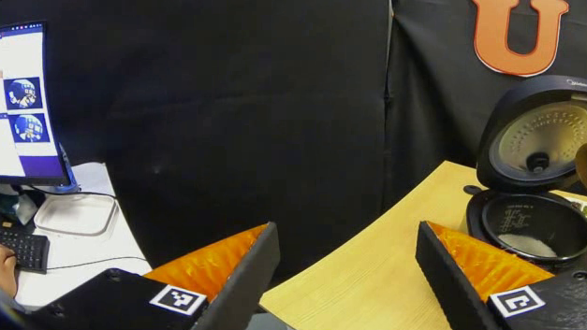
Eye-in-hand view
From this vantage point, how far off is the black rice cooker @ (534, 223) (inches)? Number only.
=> 15.6
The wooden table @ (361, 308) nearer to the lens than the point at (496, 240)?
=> No.
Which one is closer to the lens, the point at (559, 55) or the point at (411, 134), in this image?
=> point at (559, 55)
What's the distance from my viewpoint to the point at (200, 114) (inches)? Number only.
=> 30.0
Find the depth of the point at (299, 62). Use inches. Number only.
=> 32.2
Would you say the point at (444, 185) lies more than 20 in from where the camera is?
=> Yes.
